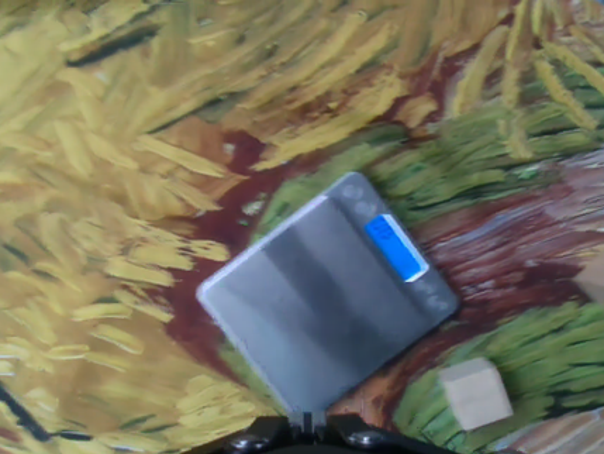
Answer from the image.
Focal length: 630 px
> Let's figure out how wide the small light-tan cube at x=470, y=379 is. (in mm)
32 mm
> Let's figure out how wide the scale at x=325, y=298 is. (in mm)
123 mm
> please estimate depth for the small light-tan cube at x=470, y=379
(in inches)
15 in
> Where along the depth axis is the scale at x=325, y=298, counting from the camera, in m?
0.38 m
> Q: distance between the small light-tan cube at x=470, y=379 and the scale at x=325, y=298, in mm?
97 mm
